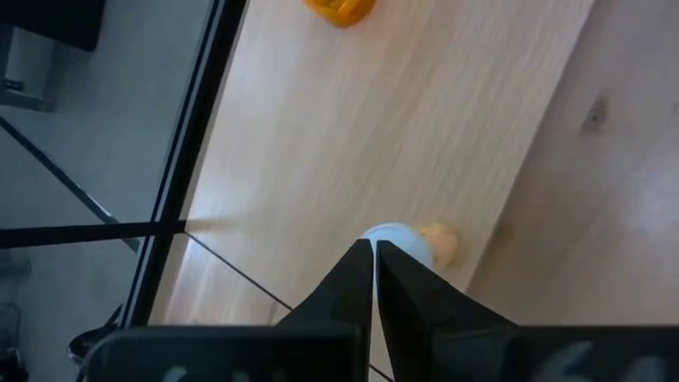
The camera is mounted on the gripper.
Compare the depth of the surface at (103, 84) and the surface at (275, 62); which is closer to the camera? -> The closer one is the surface at (275, 62).
Let me know the depth of the surface at (39, 257). Roughly is fine. -> Somewhere near 97in.
For the surface at (191, 97) and the surface at (88, 229), which is farther from the camera? -> the surface at (191, 97)
Range to the surface at (85, 71)? Roughly is fine. -> About 87in.
In three-dimensional space, how far apart are the surface at (103, 84) and the surface at (88, 229)? Roughly is fine. -> That's roughly 95in.
What's the camera's distance to the surface at (441, 237)? Roughly is fine. -> The camera is 6in from the surface at (441, 237).
Please estimate how far the surface at (85, 71) lies from the surface at (441, 237). Roughly is fine. -> Best guess: 110in.
